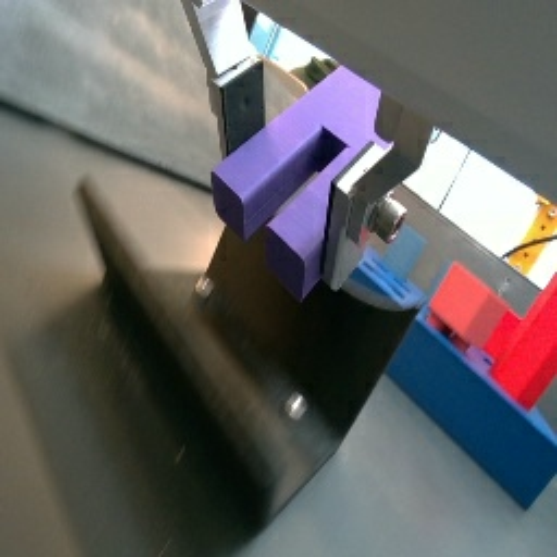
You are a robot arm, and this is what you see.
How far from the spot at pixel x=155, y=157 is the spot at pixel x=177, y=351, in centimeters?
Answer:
27.7 centimeters or so.
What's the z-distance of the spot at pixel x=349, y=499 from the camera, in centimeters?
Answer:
16.2 centimeters.
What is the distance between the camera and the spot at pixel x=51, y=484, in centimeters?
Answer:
That's 9.3 centimeters.
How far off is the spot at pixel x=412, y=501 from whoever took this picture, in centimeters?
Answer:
Around 19.4 centimeters.
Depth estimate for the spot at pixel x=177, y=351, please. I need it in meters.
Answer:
Approximately 0.107 meters.
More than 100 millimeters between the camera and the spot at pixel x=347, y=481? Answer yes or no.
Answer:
Yes.
